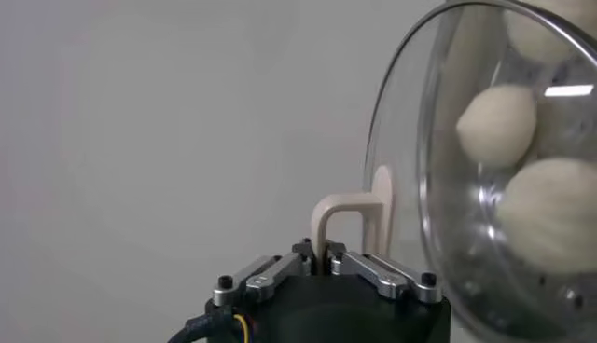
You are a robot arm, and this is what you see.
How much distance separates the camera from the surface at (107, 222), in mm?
628 millimetres
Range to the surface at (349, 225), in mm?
586 millimetres
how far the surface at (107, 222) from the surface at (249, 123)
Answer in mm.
365 millimetres
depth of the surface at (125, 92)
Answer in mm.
578 millimetres
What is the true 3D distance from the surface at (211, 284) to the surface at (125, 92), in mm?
413 millimetres
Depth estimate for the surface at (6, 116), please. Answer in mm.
605 millimetres
